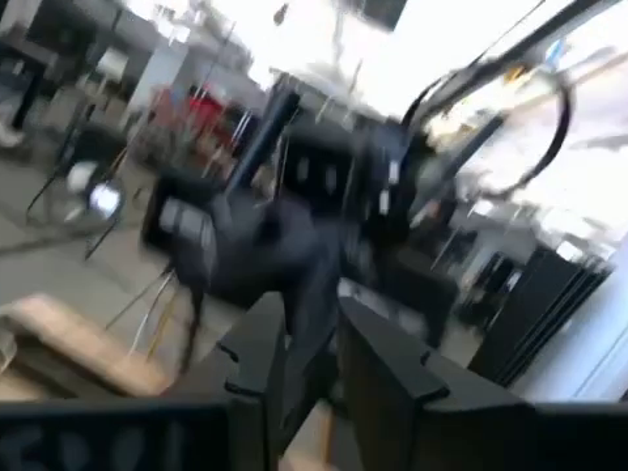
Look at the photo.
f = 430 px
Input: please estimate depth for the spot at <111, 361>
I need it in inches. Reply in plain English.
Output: The z-distance from the camera to the spot at <111, 361> is 24.1 inches.
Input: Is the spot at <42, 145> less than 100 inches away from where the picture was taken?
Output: No.
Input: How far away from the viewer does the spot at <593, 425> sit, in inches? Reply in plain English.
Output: In camera coordinates, the spot at <593, 425> has a depth of 1.5 inches.
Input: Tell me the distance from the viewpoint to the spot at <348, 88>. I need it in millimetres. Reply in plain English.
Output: From the lens, the spot at <348, 88> is about 4208 millimetres away.
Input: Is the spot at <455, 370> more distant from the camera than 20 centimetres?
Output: No.
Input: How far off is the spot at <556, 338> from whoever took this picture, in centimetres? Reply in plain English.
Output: The estimated depth of the spot at <556, 338> from the camera is 364.5 centimetres.
